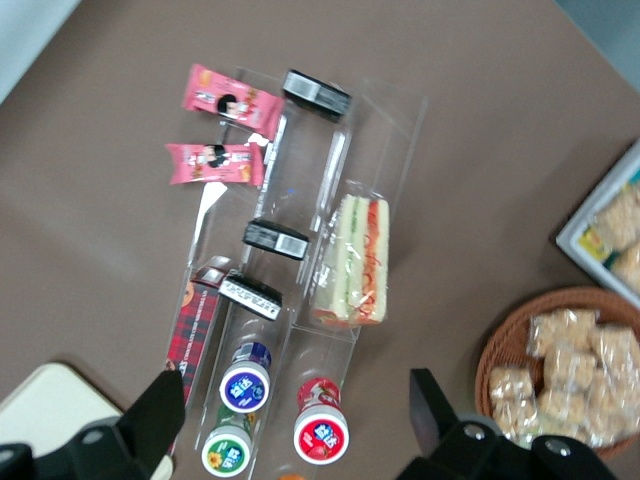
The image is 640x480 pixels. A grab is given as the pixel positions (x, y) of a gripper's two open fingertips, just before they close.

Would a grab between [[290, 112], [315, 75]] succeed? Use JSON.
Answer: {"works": true}

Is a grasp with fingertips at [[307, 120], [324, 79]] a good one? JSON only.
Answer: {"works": true}

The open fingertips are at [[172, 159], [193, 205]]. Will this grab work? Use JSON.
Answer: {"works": false, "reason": "slips"}

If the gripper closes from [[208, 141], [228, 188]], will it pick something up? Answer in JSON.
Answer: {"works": true}

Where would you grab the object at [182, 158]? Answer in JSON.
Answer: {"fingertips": [[216, 139], [219, 189]]}

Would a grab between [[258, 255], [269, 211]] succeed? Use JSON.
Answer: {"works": true}

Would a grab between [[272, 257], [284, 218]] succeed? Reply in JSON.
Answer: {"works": true}

